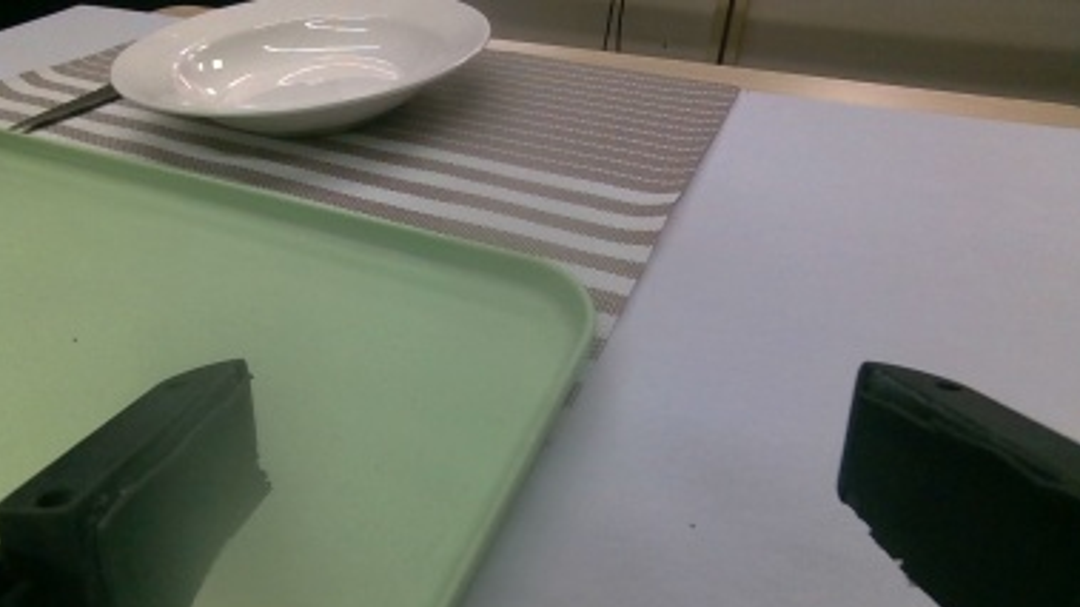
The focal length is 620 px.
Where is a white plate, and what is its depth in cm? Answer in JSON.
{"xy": [277, 66], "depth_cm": 39.9}
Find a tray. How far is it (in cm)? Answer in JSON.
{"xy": [98, 272], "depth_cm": 24.2}
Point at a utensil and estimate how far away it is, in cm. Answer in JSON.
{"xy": [84, 104], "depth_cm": 37.8}
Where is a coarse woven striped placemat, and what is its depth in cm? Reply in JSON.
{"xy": [534, 161], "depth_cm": 30.1}
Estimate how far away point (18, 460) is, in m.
0.177
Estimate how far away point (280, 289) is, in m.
0.231
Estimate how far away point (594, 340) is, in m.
0.211
